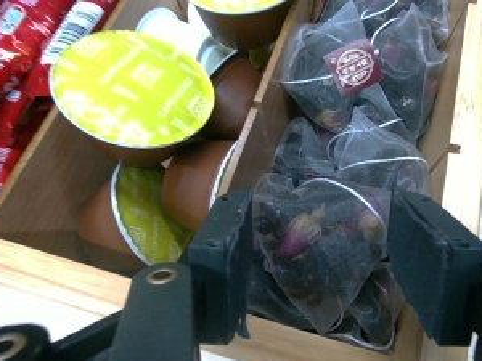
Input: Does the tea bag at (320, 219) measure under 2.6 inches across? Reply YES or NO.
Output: YES
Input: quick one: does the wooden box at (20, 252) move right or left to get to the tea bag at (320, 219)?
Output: right
